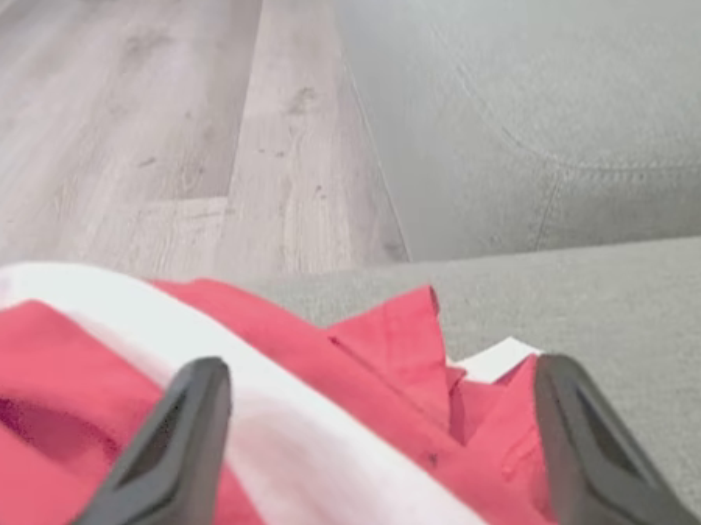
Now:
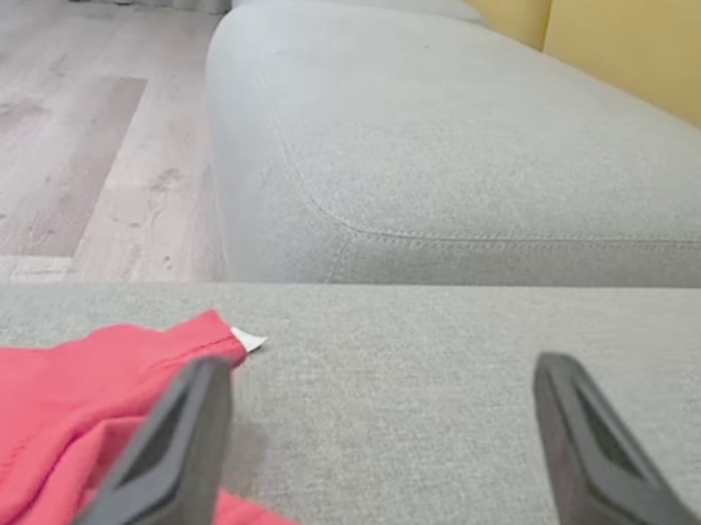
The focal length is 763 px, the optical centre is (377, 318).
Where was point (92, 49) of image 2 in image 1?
out of view
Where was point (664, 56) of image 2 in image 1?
out of view
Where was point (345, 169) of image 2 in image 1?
[540, 92]
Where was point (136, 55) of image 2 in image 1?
out of view
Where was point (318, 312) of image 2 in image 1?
[594, 302]
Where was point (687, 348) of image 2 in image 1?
out of view
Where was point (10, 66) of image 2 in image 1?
out of view
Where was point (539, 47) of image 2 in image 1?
out of view
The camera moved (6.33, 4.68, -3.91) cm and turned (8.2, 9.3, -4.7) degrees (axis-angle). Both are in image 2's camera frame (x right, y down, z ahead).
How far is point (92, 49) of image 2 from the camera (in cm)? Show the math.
In image 1: out of view, so can't triangulate
Depth: about 241.2 cm
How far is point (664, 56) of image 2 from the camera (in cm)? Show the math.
In image 1: out of view, so can't triangulate
Depth: about 112.5 cm
